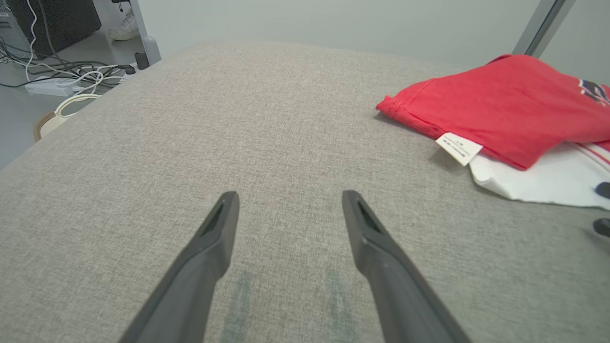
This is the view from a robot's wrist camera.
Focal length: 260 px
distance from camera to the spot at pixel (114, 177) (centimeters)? 17.8 centimeters.
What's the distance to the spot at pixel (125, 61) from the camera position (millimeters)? 1214 millimeters.
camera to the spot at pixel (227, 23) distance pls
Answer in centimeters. 68.9 centimeters.
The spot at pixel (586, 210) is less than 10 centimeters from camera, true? No.
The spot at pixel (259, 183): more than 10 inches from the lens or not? No.
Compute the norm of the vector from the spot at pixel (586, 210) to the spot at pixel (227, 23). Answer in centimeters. 77.5 centimeters.
